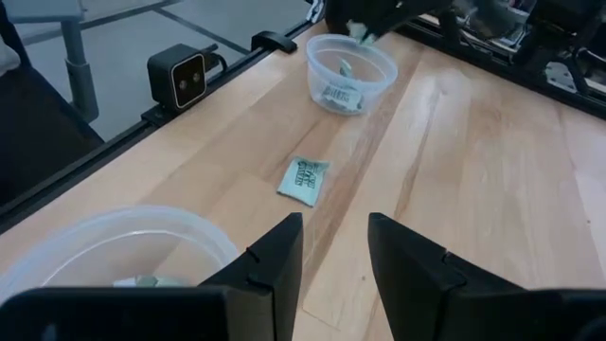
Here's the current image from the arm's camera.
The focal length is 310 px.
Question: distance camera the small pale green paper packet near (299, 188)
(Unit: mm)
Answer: approximately 266 millimeters

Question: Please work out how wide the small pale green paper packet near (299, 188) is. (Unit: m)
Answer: approximately 0.034 meters

